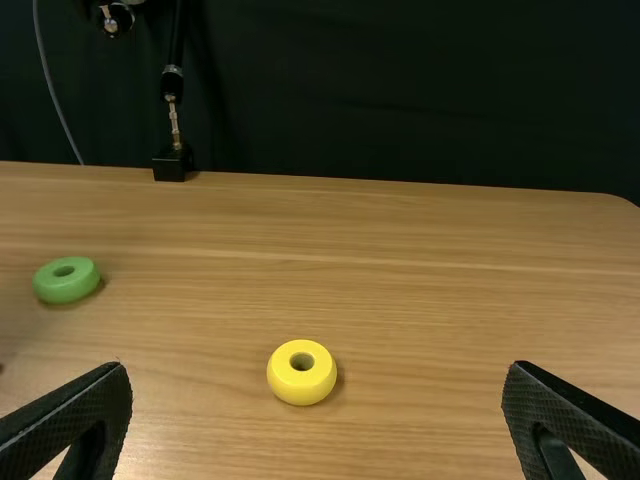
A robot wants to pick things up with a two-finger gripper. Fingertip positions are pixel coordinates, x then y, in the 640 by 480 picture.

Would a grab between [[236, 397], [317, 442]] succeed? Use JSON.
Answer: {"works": false, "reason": "misses"}

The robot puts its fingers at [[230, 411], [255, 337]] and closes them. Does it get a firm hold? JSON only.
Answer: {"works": false, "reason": "misses"}

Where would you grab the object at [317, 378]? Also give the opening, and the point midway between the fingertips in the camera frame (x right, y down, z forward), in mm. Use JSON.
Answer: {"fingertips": [[252, 378], [351, 382]], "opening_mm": 70, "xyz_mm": [-8, 99, 276]}

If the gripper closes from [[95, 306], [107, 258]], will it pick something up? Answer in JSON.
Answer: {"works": false, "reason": "slips"}

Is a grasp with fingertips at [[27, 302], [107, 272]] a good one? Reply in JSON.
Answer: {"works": true}

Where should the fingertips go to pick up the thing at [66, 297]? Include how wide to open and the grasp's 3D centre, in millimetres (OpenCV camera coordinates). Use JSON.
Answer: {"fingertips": [[22, 299], [112, 272]], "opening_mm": 74, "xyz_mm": [-226, 40, 356]}

